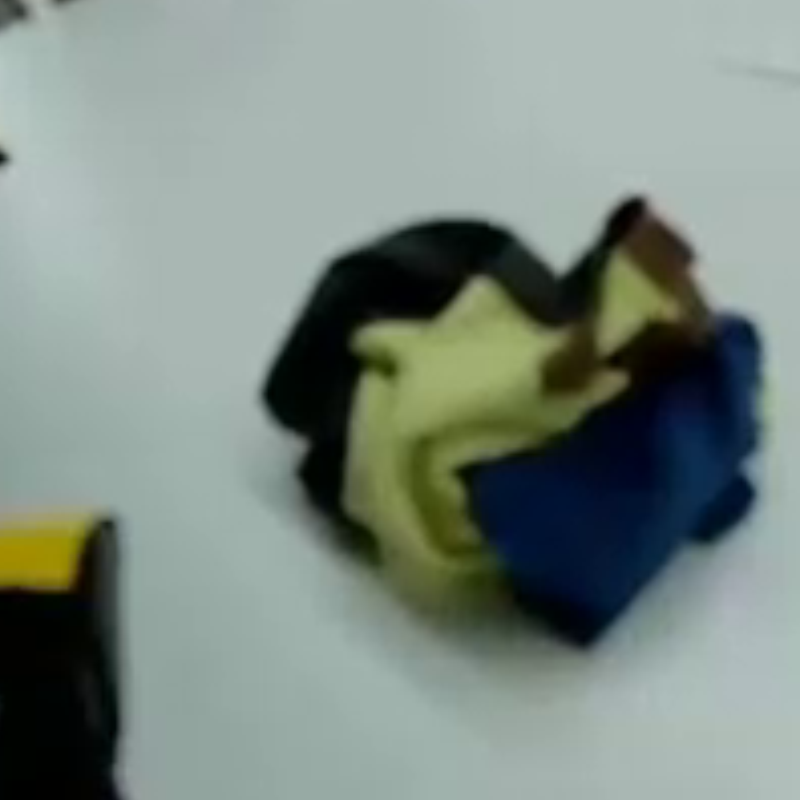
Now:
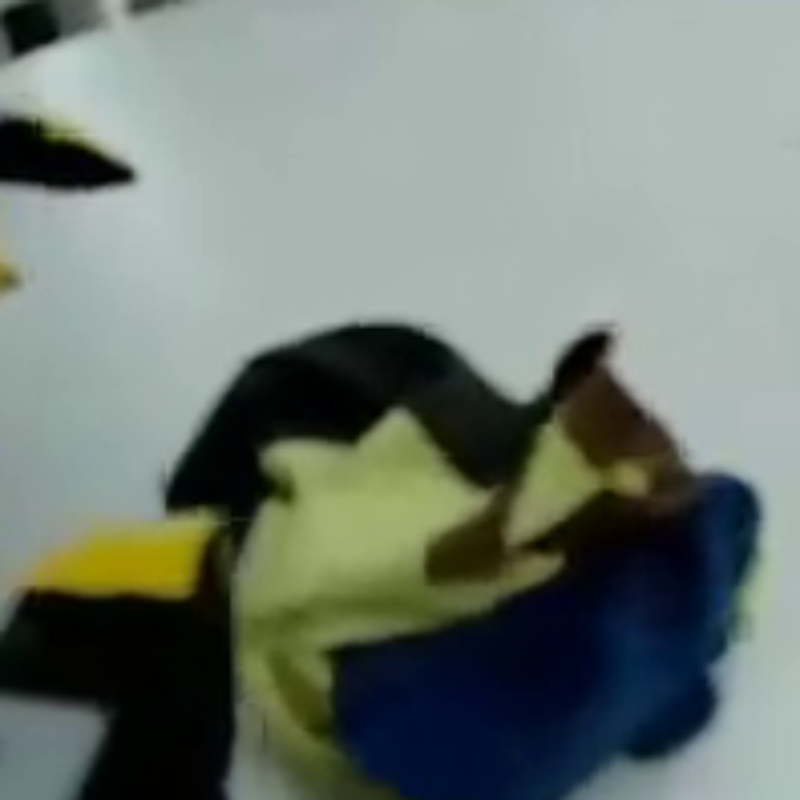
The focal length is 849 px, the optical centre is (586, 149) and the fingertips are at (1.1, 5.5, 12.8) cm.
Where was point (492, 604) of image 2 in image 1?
[579, 419]
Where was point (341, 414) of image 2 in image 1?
[416, 298]
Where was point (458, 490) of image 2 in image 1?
[538, 331]
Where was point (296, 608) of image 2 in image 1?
[428, 435]
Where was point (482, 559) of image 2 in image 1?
[579, 373]
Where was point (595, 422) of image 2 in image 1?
[655, 253]
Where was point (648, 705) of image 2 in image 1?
[703, 495]
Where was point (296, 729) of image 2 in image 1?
[422, 546]
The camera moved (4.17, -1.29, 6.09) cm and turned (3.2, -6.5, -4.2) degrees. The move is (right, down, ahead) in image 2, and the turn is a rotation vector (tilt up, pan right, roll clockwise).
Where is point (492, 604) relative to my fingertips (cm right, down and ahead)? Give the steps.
In image 1: (579, 419)
Lens distortion: noticeable, but triangulation still works here
With the camera's turn undone = (579, 419) rotated by (-3.2, 6.5, 4.2) degrees = (654, 476)
Parallax in x = 654 - 492 = 162 px
Pixels from centre = 654 - 586 = 68 px
Depth = (focal length * move right - pixels from centre * move ahead) / parallax = (849 * 4.17 - 68 * 6.09) / 162 = (3540.33 - 414.12) / 162 = 3126.21 / 162 = 19.3 cm
Right of the camera: about -2.4 cm
Down from the camera: about 11.6 cm
Offset = (right, down, depth) - fingertips = (-2.4, 11.6, 19.3) - (1.1, 5.5, 12.8) = (-3.5, 6.1, 6.5) cm
Between the fingers? no
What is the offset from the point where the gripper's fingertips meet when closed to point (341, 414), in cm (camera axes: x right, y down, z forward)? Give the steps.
In image 1: (416, 298)
Lens distortion: noticeable, but triangulation still works here
With the camera's turn undone = (416, 298) rotated by (-3.2, 6.5, 4.2) degrees = (501, 335)
Parallax in x = 501 - 341 = 160 px
Pixels from centre = 501 - 586 = -85 px
Depth = (focal length * move right - pixels from centre * move ahead) / parallax = (849 * 4.17 - (-85) * 6.09) / 160 = (3540.33 - (-517.65)) / 160 = 4057.98 / 160 = 25.4 cm
Right of the camera: about -7.8 cm
Down from the camera: about 8.5 cm
Offset = (right, down, depth) - fingertips = (-7.8, 8.5, 25.4) - (1.1, 5.5, 12.8) = (-8.9, 3.0, 12.6) cm
Between the fingers? no
